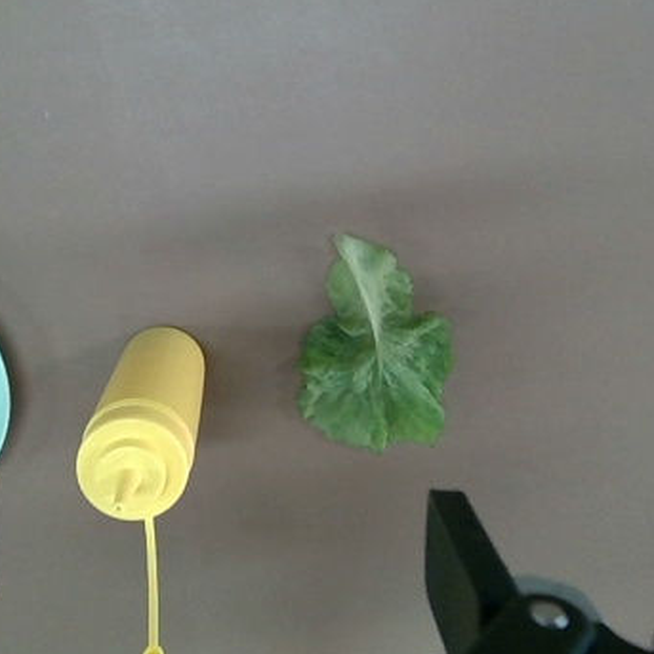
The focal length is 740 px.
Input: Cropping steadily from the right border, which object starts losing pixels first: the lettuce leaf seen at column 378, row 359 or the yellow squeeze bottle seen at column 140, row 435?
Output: the lettuce leaf
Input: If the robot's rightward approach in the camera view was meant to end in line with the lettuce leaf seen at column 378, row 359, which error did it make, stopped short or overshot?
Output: stopped short
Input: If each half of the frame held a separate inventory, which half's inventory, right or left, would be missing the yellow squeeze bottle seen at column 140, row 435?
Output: right
